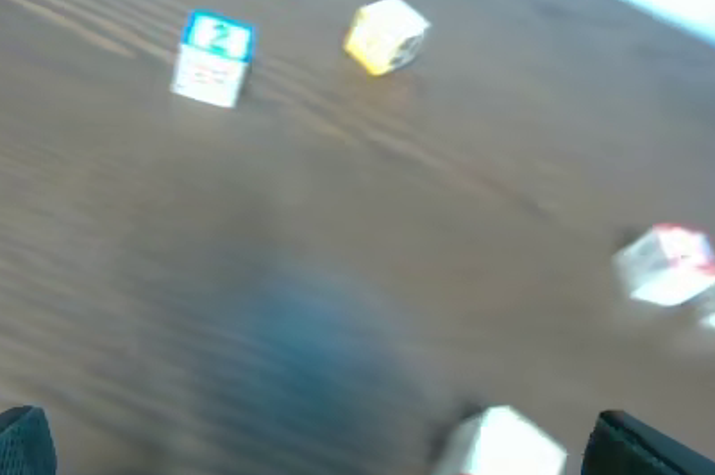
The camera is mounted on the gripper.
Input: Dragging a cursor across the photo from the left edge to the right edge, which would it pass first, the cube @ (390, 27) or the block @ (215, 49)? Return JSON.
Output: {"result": "the block"}
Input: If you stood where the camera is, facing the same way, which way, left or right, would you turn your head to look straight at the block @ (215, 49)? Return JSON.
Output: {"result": "left"}
